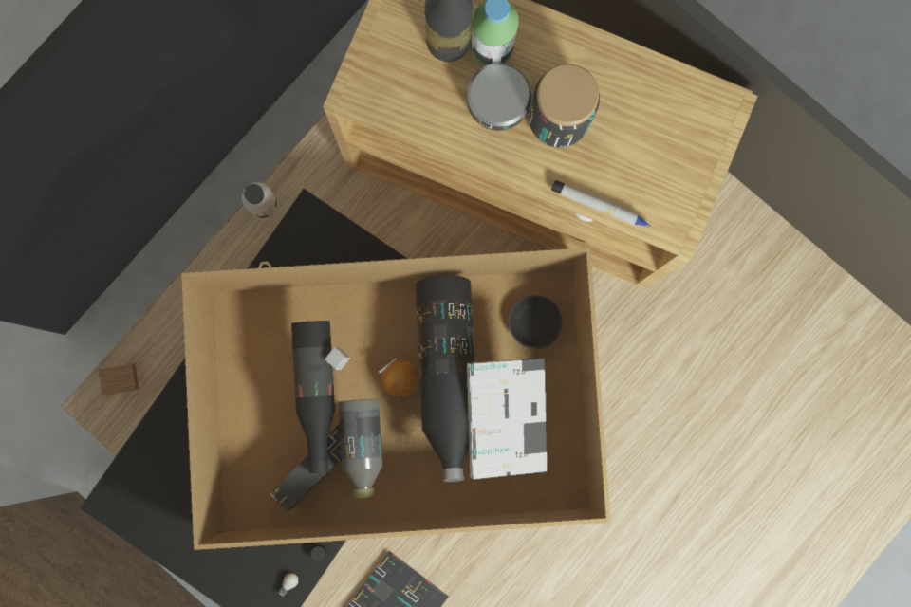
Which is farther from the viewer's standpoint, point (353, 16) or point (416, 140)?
point (353, 16)

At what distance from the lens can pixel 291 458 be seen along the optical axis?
6.696ft

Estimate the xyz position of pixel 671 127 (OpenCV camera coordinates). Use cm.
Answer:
(28.9, -23.6, 169.3)

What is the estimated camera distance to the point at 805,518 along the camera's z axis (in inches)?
80.43

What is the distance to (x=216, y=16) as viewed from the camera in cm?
215.2

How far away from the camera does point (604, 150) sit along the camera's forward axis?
168.9cm

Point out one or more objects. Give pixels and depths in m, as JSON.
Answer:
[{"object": "bowl", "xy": [535, 321], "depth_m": 2.060}, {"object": "bottle", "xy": [313, 388], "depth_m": 1.918}]

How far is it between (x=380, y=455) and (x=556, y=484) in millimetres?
310

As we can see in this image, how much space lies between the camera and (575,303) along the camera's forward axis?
2.049m

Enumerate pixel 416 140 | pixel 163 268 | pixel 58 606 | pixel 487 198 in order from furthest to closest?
pixel 163 268 > pixel 58 606 > pixel 487 198 > pixel 416 140

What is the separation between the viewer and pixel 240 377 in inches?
80.79

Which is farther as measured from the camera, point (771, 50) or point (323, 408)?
point (771, 50)

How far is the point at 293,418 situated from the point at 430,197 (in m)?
0.423

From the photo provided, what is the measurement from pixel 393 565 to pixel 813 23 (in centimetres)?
159.6

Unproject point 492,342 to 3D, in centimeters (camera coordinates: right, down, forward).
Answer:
(6.0, 6.4, 206.1)

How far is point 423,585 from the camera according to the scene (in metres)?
2.016

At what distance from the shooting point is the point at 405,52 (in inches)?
66.89

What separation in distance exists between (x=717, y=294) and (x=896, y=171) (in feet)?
1.542
